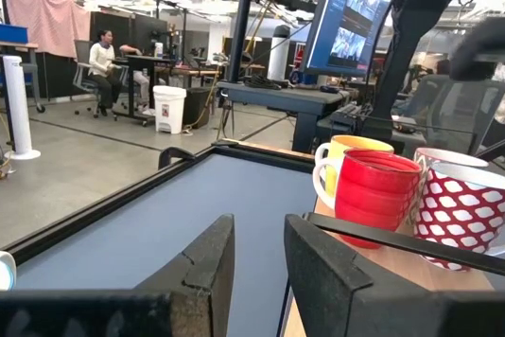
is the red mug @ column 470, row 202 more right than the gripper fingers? Yes
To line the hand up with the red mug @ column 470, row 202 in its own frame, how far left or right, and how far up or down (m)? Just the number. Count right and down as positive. 0.241, 0.083
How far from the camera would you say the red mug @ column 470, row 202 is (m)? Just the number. 0.320
